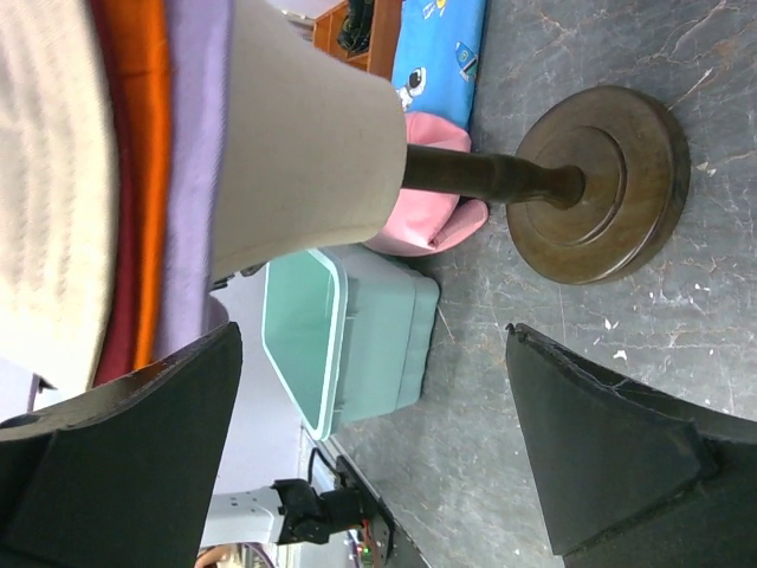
**Question:** In the camera image, which side of the gripper is the lavender hat at (x=195, y=155) on: left or right?
**Answer:** Left

**Question:** Which way do we move the dark red hat at (x=125, y=225) to line it up with the gripper, right or left in the photo?
**Answer:** Right

**Question:** which way should the gripper go, right or left, to give the orange hat at (x=148, y=155) more room?
**Answer:** Right

